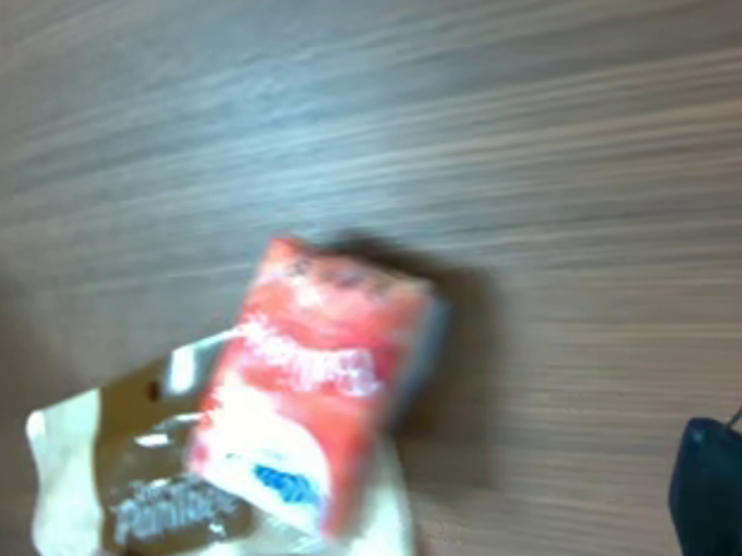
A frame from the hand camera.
How wide is the packet located at (328, 359) where the fingers would close on it? (in cm) No need to be exact.
Answer: 5cm.
what is distance of the packet located at (328, 359) to the camera
a) 20cm
b) 43cm
Answer: a) 20cm
